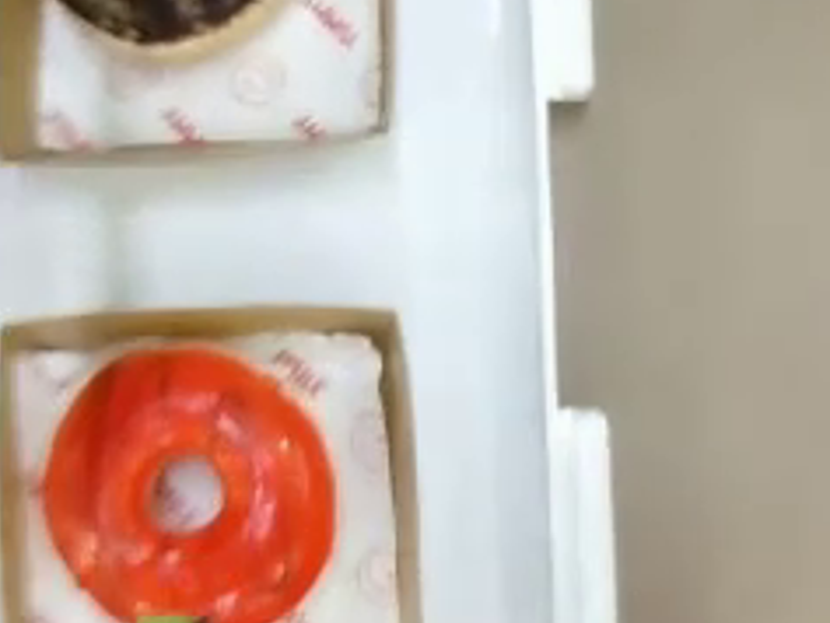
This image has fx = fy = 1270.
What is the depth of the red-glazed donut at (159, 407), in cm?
39.7
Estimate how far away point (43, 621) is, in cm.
39.0
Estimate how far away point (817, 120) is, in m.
0.423
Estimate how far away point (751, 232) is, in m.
0.418
